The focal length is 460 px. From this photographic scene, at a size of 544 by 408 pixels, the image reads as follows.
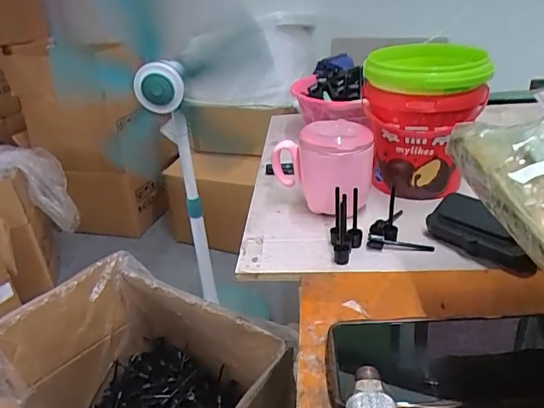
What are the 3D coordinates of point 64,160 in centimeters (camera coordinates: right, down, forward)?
(-81.3, -17.0, 180.9)

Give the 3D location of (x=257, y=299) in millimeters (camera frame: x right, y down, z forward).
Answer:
(-47, 319, 1541)

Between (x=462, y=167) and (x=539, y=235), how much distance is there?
0.10m

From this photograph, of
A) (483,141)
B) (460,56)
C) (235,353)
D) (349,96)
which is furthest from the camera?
(235,353)

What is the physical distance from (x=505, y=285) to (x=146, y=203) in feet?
5.55

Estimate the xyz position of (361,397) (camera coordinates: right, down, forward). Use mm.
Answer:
(42, 92, 220)

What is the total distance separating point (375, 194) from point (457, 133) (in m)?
0.24

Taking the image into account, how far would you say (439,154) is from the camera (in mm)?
499

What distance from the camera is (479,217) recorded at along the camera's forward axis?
1.349 ft

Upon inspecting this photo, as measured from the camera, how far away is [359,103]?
646mm

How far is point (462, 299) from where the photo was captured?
379mm

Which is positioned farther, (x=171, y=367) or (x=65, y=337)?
(x=171, y=367)

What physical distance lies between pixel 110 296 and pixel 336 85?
633mm

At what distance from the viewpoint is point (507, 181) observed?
25.4 centimetres

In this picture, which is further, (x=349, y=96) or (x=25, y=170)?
(x=25, y=170)

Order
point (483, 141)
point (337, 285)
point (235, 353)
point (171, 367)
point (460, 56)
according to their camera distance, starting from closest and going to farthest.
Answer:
point (483, 141), point (337, 285), point (460, 56), point (235, 353), point (171, 367)

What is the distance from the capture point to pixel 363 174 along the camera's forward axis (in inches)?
20.58

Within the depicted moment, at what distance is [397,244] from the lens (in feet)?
1.50

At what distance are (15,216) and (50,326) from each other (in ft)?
2.42

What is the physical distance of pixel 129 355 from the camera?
104.4cm

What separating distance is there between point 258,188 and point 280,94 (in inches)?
41.53

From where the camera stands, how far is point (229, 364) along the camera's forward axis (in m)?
0.90

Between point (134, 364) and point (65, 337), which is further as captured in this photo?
point (134, 364)
